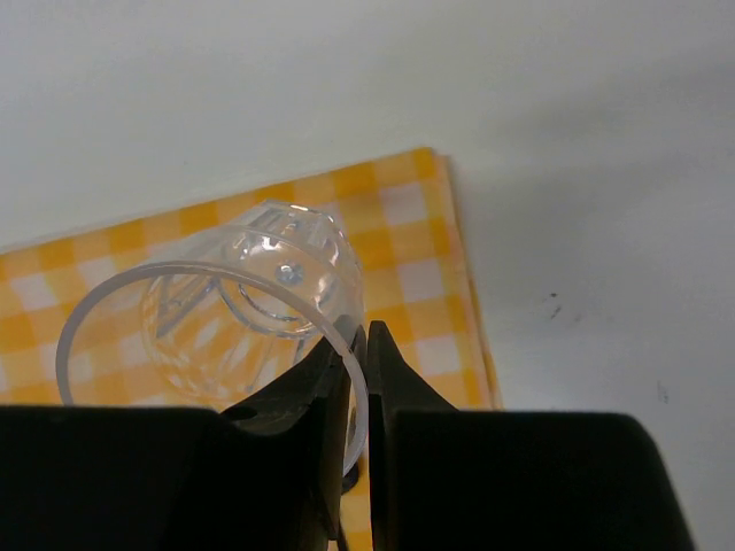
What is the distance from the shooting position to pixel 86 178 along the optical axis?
0.31 m

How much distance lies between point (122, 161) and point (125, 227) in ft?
0.15

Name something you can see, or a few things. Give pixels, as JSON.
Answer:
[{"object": "clear glass", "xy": [287, 276]}]

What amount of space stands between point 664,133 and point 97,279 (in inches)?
15.27

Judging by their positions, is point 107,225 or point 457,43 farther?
point 107,225

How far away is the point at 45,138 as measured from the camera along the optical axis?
31.1cm

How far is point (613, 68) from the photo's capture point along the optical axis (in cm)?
28.1

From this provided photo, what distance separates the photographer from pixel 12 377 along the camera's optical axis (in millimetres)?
319

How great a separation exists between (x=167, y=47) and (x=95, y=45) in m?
0.05

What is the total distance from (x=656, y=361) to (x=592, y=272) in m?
0.07

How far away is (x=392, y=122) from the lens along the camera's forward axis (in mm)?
294

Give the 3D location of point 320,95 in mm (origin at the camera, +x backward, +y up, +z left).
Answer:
(-295, 116, 37)

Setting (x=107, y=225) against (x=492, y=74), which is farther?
(x=107, y=225)

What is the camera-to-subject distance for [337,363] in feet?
0.34

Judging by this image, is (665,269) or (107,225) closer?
(665,269)

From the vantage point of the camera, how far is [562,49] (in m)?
0.28

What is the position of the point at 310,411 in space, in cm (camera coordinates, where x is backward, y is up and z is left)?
(-7.5, -2.3, 1.1)

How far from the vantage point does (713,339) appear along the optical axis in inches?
11.37
